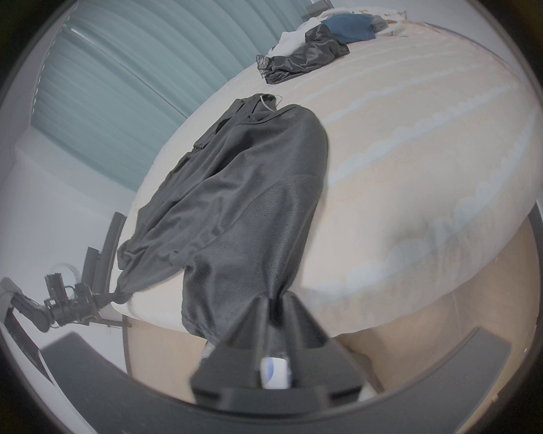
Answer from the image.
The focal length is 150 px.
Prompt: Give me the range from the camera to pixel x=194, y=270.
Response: Pixel x=194, y=270 sits about 12.8 centimeters away.

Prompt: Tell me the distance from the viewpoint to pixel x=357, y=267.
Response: 8.2 centimeters, roughly.

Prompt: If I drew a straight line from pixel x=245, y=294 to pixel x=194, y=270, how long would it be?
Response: Somewhere around 6.0 centimeters.

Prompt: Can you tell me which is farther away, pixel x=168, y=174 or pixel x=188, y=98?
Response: That's pixel x=188, y=98.

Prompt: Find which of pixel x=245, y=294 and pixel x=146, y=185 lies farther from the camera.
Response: Looks like pixel x=146, y=185.

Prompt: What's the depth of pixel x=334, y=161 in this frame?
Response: Somewhere near 11.7 centimeters.

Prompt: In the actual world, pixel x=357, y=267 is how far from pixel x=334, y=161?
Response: It comes to 8.7 centimeters.

